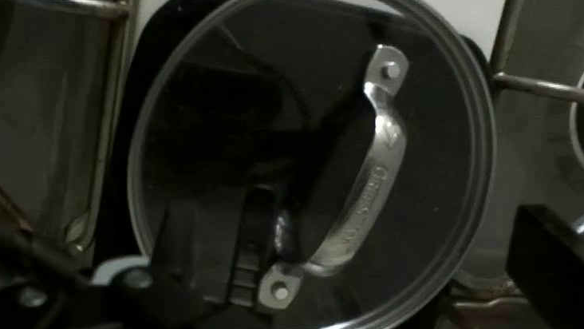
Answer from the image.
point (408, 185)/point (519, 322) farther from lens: point (519, 322)
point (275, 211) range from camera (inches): 10.3
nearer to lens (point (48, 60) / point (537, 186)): point (48, 60)
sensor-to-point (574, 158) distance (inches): 13.2
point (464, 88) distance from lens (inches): 10.9
